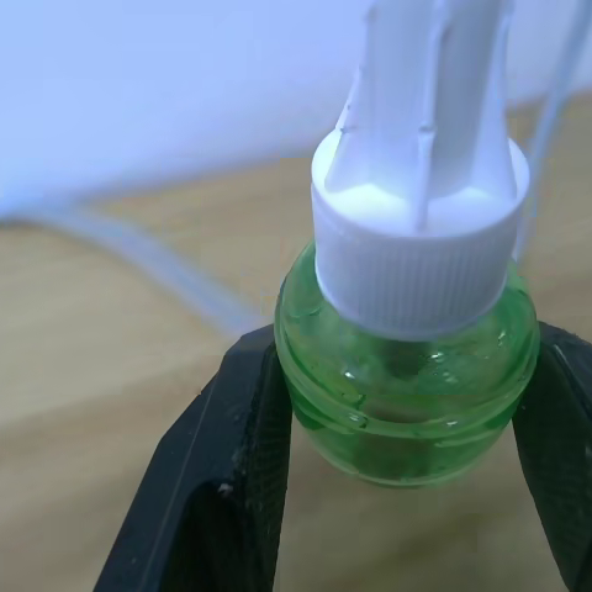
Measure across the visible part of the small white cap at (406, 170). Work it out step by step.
Physical span ≈ 2.6 cm
Edges: (312, 170), (527, 170)
Span in the image = 527 − 312 = 215 px
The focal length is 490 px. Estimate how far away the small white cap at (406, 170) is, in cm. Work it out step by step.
Distance = focal length × physical span ÷ span in the image = 490 × 2.6 ÷ 215 = 5.9 cm
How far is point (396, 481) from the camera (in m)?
0.078
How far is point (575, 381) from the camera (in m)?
0.068
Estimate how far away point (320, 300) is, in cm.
6.9
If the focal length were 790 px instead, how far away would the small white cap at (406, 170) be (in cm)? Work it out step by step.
Distance = focal length × physical span ÷ span in the image = 790 × 2.6 ÷ 215 = 9.6 cm
